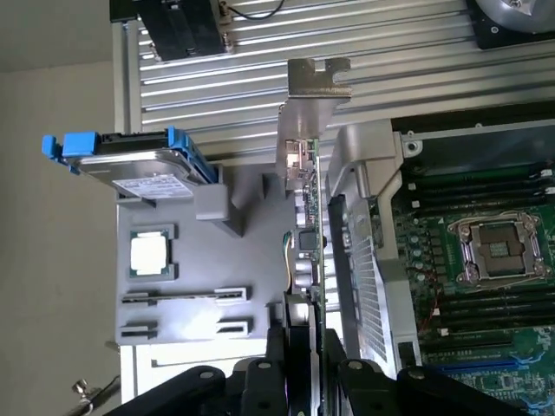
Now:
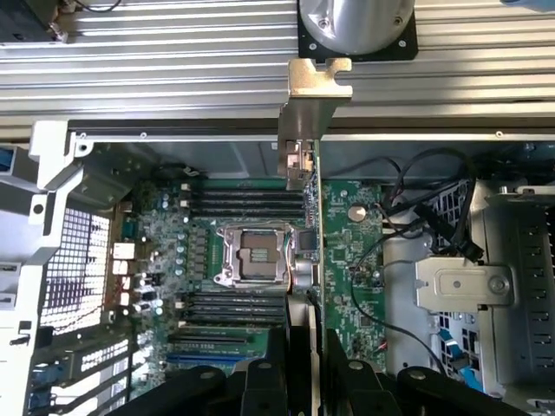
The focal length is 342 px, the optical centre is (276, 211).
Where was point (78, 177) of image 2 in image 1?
[399, 180]
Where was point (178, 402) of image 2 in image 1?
on the gripper
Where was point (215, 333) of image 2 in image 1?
[469, 337]
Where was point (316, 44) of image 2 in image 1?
[498, 27]
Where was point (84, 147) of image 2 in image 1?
[412, 147]
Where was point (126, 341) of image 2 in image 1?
hidden
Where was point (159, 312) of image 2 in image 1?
hidden
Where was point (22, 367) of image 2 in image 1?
hidden
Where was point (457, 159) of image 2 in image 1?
out of view
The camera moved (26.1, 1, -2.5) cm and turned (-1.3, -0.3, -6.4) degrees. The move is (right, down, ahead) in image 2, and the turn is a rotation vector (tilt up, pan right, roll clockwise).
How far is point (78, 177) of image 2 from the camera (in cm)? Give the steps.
Same point in image 1: (399, 180)
Lens distortion: small
Corrected for the turn = (399, 180) rotated by (1.3, 0.3, 6.4) degrees = (404, 186)
Shift in x = 404 − 78 = 326 px
Pixels from centre = 404 − 276 = 128 px
Depth = (focal length × move right − pixels from centre × move ahead) ÷ shift = (342 × 26.1 − 128 × (-2.5)) ÷ 326 = (8926.2 − (-320)) ÷ 326 = 9246.2 ÷ 326 = 28.4 cm
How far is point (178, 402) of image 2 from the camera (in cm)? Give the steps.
Same point in image 1: it moves with the camera, so can't triangulate
Depth by eye ≈ 8.6 cm
